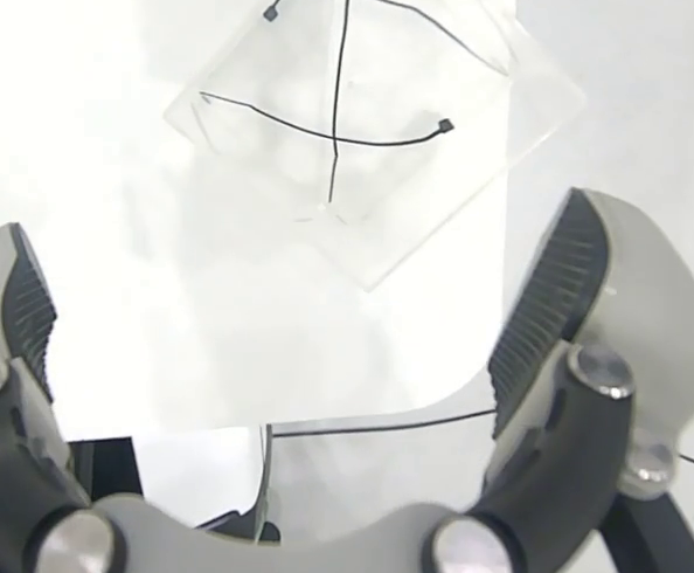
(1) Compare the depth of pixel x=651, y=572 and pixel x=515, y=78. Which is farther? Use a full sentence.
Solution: Comparing pixel x=515, y=78 and pixel x=651, y=572, the more distant object is pixel x=515, y=78.
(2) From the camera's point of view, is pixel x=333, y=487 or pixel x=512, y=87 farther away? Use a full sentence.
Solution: Measured from the camera, the farther of pixel x=512, y=87 and pixel x=333, y=487 is pixel x=333, y=487.
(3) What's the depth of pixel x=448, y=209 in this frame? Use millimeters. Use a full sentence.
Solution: The distance from the camera to pixel x=448, y=209 is 223 millimetres.
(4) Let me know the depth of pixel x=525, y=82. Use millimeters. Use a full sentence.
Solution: Pixel x=525, y=82 sits 202 millimetres from the camera.
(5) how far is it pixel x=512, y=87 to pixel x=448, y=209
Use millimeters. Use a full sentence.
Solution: The actual distance between pixel x=512, y=87 and pixel x=448, y=209 is close to 55 millimetres.
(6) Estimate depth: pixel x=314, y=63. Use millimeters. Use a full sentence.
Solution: The camera sees pixel x=314, y=63 at a depth of 185 millimetres.
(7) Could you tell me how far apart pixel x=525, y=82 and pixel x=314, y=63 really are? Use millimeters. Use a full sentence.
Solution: From pixel x=525, y=82 to pixel x=314, y=63 it is 83 millimetres.
